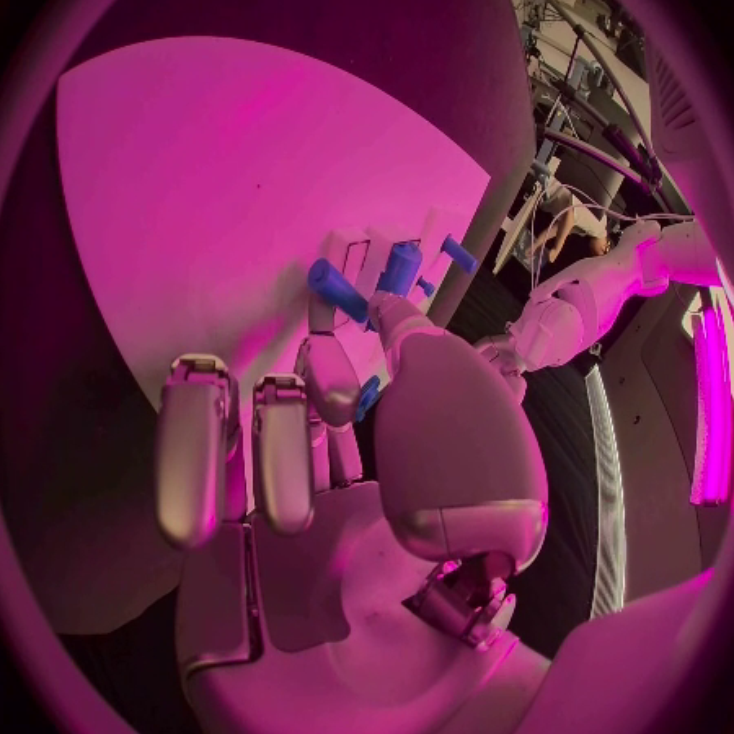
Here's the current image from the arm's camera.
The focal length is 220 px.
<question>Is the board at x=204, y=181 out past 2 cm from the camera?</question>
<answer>yes</answer>
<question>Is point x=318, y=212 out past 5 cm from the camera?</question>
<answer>yes</answer>
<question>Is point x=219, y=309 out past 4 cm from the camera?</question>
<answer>yes</answer>
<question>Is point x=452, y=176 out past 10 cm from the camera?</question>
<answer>yes</answer>
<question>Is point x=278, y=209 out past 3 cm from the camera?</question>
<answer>yes</answer>
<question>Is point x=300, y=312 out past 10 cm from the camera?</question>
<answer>yes</answer>
